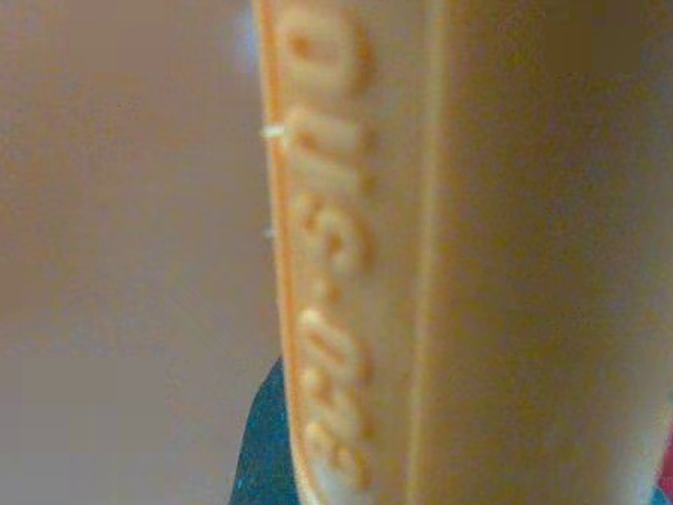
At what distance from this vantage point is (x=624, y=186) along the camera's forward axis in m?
0.049

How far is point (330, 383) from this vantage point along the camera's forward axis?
0.211ft

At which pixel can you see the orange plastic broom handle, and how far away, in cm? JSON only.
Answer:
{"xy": [473, 223], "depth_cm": 5.2}

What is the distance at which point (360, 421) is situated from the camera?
6.3 centimetres

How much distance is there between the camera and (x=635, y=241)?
0.169 ft

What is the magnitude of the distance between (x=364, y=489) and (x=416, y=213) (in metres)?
0.031

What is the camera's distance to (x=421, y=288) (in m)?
0.055

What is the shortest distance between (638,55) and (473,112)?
0.013 meters

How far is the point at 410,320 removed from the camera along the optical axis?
5.7 centimetres

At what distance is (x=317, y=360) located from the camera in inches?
2.56

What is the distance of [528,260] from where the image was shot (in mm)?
52

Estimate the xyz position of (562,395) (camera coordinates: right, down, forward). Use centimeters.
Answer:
(2.1, 1.3, 5.6)

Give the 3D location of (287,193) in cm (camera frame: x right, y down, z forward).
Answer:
(-0.5, -0.6, 6.3)
